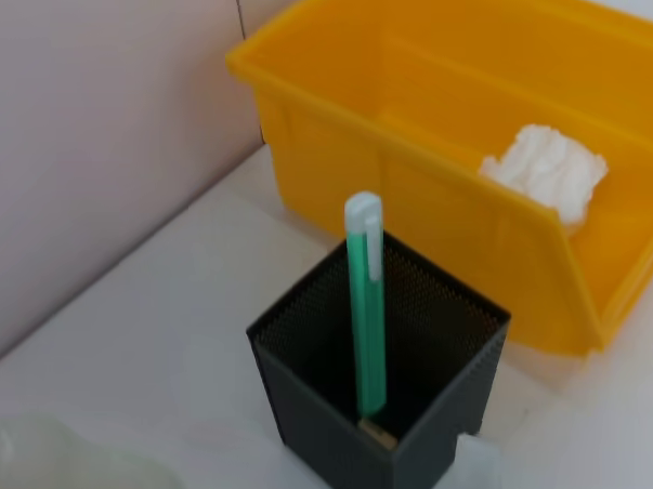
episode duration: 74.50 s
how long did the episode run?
74.50 s
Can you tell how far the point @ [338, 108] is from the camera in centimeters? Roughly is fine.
30 cm
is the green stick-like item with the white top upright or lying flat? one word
Upright
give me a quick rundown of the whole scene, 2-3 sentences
A black square holder sits on a white surface with a green, white-topped pen-like item standing in it. Behind it is a yellow-orange open bin with a crumpled white item inside. A plain pale wall or panel runs along the left, and blurry pale shapes show at the bottom edge.
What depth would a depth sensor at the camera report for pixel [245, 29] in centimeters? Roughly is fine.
40 cm
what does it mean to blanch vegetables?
Boil briefly, then chill in ice water
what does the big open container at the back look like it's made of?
It looks like it's made of plastic.
